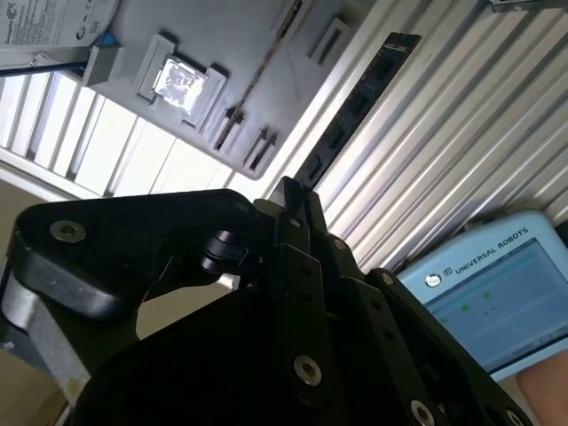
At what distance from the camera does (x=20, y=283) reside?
6.8cm

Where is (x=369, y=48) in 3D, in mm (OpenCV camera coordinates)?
(74, -140, 298)

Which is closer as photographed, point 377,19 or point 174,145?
point 377,19

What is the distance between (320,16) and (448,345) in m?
0.270

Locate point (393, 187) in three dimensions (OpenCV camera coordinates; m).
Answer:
(0.113, -0.025, 0.360)

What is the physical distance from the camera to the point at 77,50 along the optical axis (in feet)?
0.816

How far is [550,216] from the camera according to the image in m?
0.377

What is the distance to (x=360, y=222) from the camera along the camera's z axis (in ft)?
1.244

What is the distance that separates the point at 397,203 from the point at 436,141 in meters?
0.073

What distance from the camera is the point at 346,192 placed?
36.3 cm

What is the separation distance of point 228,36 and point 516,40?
9.58 inches

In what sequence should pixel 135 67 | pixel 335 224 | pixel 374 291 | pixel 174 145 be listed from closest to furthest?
pixel 374 291 < pixel 135 67 < pixel 174 145 < pixel 335 224

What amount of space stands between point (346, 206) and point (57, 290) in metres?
0.324

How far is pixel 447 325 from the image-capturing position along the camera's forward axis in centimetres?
41.2

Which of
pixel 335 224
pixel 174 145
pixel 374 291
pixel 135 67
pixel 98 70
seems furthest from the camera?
pixel 335 224

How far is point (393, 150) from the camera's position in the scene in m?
0.341

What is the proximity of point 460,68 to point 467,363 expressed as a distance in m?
0.296

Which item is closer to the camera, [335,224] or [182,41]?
[182,41]

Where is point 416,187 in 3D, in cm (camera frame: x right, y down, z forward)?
(13.7, -2.5, 36.0)

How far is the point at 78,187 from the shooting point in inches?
14.08

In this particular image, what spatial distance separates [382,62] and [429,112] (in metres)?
0.207

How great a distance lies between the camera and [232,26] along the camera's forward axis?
28.2 cm

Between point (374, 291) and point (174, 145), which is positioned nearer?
point (374, 291)
